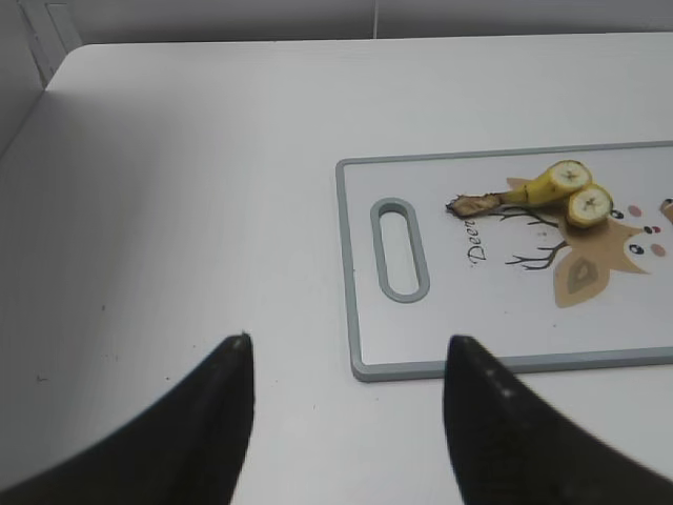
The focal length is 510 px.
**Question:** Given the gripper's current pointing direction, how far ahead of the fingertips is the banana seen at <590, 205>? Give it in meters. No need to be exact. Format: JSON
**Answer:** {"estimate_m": 0.31}

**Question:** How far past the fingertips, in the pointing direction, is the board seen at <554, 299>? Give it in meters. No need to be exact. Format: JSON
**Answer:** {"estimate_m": 0.25}

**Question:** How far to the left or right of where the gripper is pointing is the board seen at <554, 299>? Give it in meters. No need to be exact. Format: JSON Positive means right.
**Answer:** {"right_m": 0.16}

